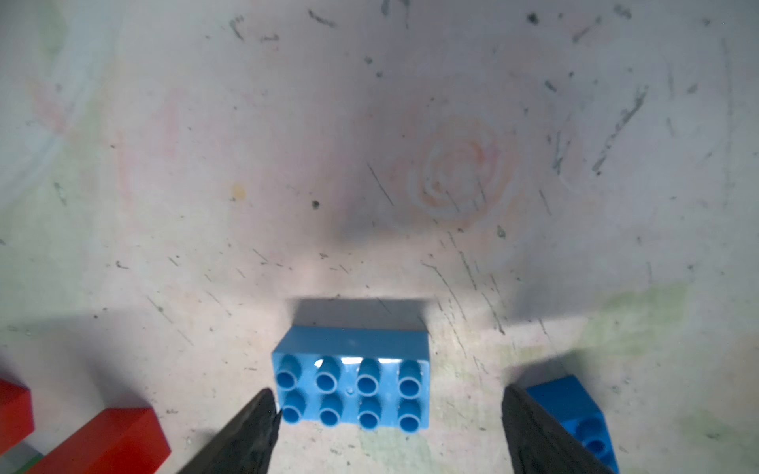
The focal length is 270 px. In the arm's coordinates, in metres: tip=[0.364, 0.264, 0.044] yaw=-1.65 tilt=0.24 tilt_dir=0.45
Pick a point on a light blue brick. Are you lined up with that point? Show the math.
Light blue brick: at (351, 356)
Going straight down, the gripper lands at: (387, 380)
Gap right in the picture ~ -0.015 m
Gap up in the picture ~ 0.007 m
Picture right, in the arm's axes = (cos(yaw), sin(yaw)) = (cos(-1.65), sin(-1.65)) = (-0.079, -0.997)
Picture up, in the arm's axes = (-sin(yaw), cos(yaw)) = (0.997, -0.079)
Move = gap right * picture right + gap up * picture up = -0.015 * (-0.079, -0.997) + 0.007 * (0.997, -0.079) = (0.008, 0.014) m
Goal = tip + move = (0.364, 0.264) + (0.008, 0.014) = (0.372, 0.278) m
Distance to move = sqrt(0.008**2 + 0.014**2) = 0.016 m
Lined up (within 0.02 m)? 0.016 < 0.02, so yes
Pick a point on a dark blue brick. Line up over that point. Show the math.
Dark blue brick: at (575, 407)
Going straight down, the gripper lands at: (387, 380)
Gap right in the picture ~ 0.074 m
Gap up in the picture ~ -0.012 m
Picture right, in the arm's axes = (cos(yaw), sin(yaw)) = (cos(-1.65), sin(-1.65)) = (-0.079, -0.997)
Picture up, in the arm's axes = (-sin(yaw), cos(yaw)) = (0.997, -0.079)
Move = gap right * picture right + gap up * picture up = 0.074 * (-0.079, -0.997) + (-0.012) * (0.997, -0.079) = (-0.018, -0.073) m
Goal = tip + move = (0.364, 0.264) + (-0.018, -0.073) = (0.346, 0.191) m
Distance to move = sqrt((-0.018)**2 + (-0.073)**2) = 0.075 m
Lined up to begin with (within 0.02 m)? 0.075 >= 0.02, so no
